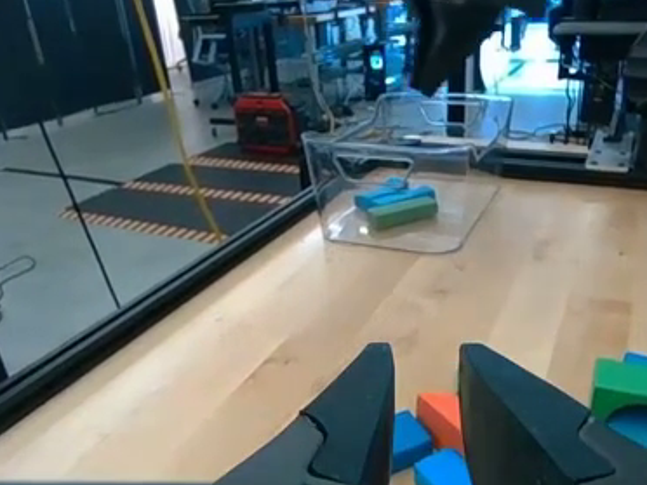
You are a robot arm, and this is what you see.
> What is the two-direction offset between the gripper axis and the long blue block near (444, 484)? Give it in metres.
Right by 0.026 metres and down by 0.134 metres
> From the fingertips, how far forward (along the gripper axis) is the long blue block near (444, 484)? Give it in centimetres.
13.0 centimetres
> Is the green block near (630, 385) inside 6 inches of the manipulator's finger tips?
No
